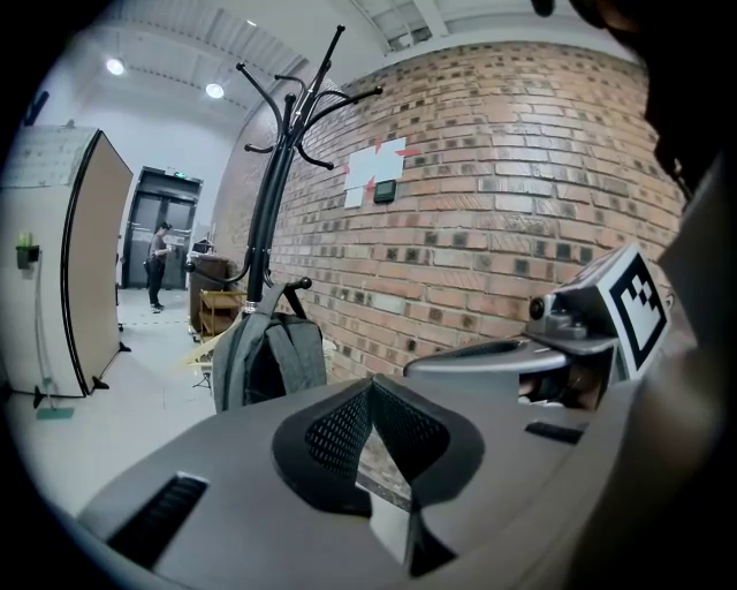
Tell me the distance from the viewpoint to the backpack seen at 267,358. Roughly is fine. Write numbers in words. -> twenty-two centimetres
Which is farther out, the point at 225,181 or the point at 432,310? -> the point at 225,181
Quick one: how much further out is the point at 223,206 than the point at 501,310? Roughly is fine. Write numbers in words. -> one hundred eighty-nine centimetres
